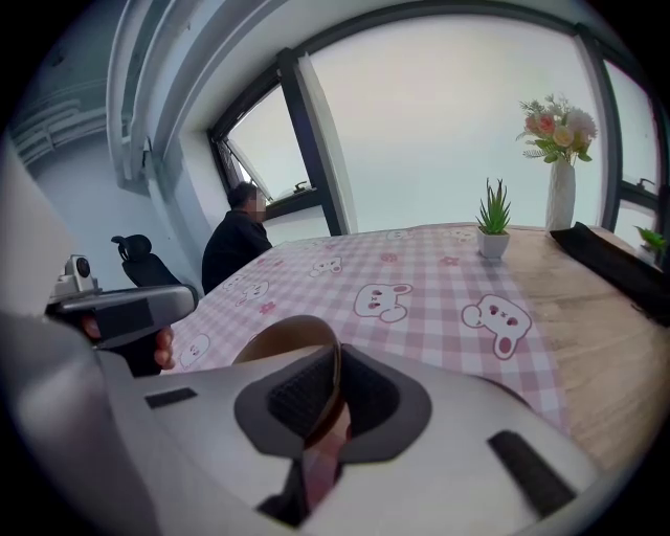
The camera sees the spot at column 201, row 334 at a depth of 0.257 metres.
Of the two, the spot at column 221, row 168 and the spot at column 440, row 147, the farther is the spot at column 221, row 168.
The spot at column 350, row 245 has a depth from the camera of 0.453 metres.
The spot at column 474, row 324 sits 0.144 metres from the camera.
